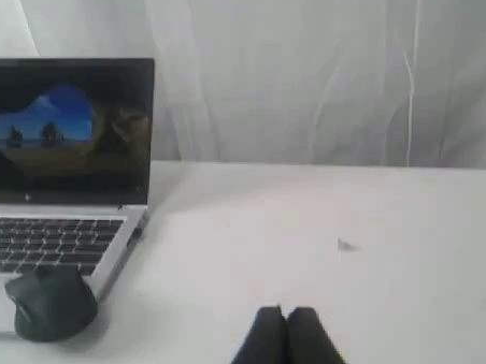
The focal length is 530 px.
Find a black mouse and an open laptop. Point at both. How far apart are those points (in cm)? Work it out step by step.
Black mouse: pixel (51, 304), depth ≈ 47.2 cm
Open laptop: pixel (40, 175), depth ≈ 67.3 cm
Gap across the image ≈ 16.0 cm
Depth gap = 67.3 − 47.2 = 20.1 cm
Total distance = √(gap across the image² + depth gap²) = √(16.0² + 20.1²) = 25.7 cm
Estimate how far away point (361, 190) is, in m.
0.700
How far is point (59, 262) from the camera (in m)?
0.571
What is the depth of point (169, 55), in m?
0.810
